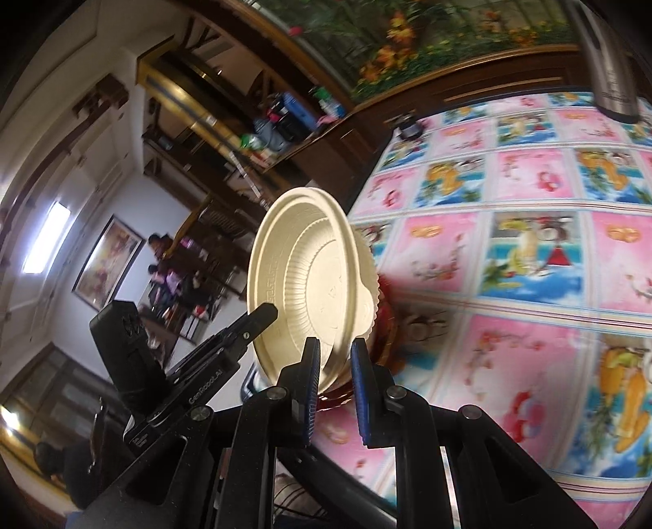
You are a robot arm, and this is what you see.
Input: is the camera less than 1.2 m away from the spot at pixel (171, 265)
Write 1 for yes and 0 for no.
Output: 0
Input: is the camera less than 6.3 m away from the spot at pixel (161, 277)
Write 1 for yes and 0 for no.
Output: 1
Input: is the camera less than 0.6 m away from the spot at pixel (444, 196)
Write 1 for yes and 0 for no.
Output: 1
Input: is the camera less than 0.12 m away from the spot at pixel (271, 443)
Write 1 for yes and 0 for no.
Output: 1
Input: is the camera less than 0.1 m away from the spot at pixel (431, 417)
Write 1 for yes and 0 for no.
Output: 1
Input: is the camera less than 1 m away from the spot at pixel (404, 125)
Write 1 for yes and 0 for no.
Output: 1
